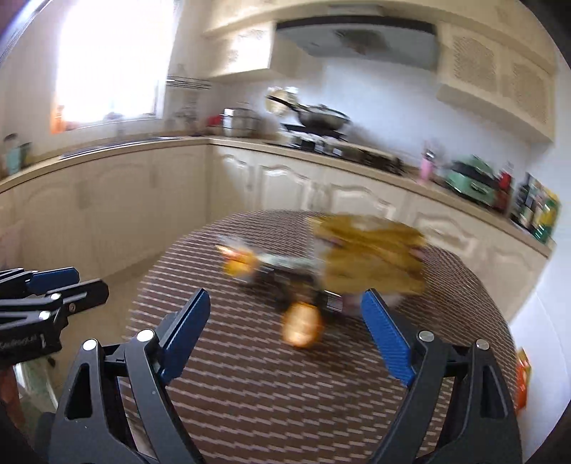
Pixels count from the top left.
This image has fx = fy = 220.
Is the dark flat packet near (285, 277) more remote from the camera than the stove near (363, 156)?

No.

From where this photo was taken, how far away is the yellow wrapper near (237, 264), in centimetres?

25 cm.

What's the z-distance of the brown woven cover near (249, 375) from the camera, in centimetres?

15 cm.

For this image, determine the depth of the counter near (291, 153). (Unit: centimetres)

102 cm.

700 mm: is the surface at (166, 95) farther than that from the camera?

Yes.

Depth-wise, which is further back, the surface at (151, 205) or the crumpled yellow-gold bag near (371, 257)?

The surface at (151, 205).

